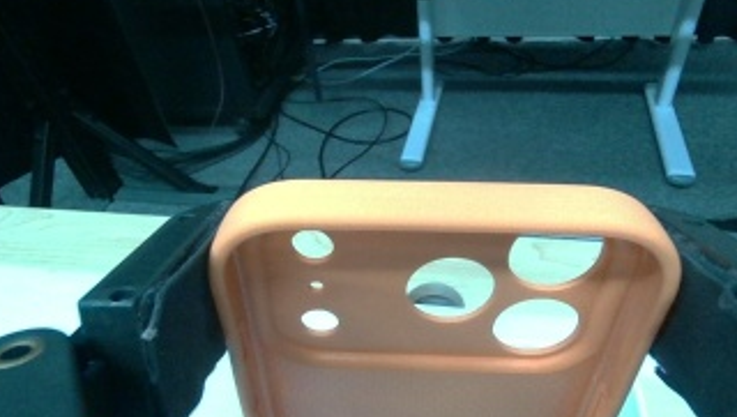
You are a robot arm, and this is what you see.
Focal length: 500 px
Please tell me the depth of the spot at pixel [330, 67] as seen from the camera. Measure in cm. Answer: 205.7 cm, roughly.
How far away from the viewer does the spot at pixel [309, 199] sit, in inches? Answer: It's about 3.0 in away.
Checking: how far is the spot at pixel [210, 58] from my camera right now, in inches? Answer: The spot at pixel [210, 58] sits about 59.3 in away.
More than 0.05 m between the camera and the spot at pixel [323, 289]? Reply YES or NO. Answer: YES
